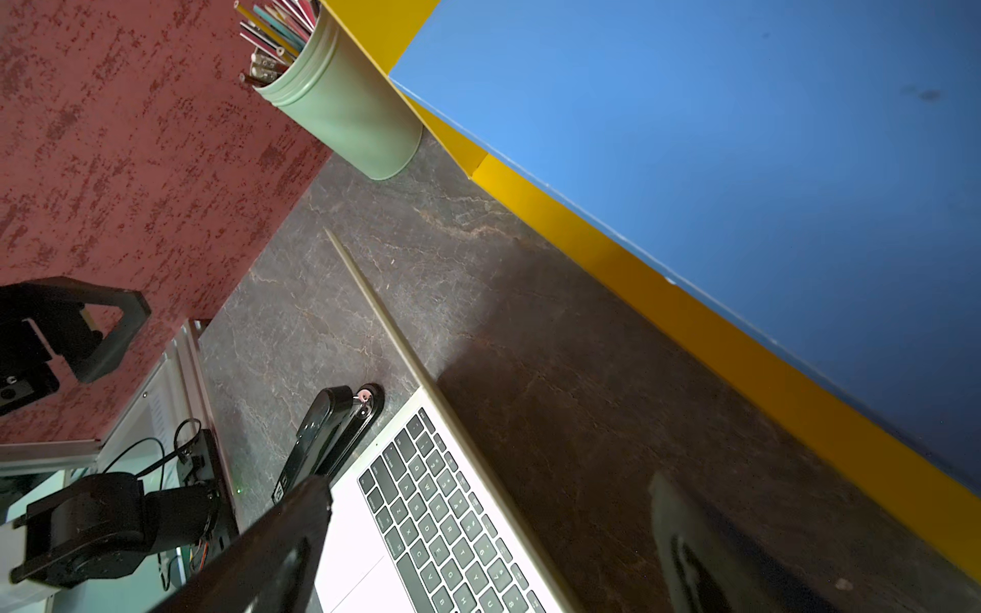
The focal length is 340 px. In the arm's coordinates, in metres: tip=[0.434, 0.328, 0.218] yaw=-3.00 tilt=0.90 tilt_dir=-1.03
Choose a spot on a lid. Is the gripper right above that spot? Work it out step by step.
Lid: at (382, 323)
Where the gripper would land: (601, 457)
Gap right in the picture ≈ -0.230 m
Gap up in the picture ≈ 0.126 m
Picture right, in the arm's axes = (cos(yaw), sin(yaw)) = (cos(-3.00), sin(-3.00)) = (-0.990, -0.141)
Picture up, in the arm's axes = (-sin(yaw), cos(yaw)) = (0.141, -0.990)
Move = gap right × picture right + gap up × picture up = -0.230 × (-0.990, -0.141) + 0.126 × (0.141, -0.990) = (0.245, -0.092) m
Goal = tip + move = (0.434, 0.328) + (0.245, -0.092) = (0.679, 0.236) m
Distance to move = √(0.245² + (-0.092)²) = 0.262 m
Lined up (within 0.02 m)? 0.262 ≥ 0.02, so no
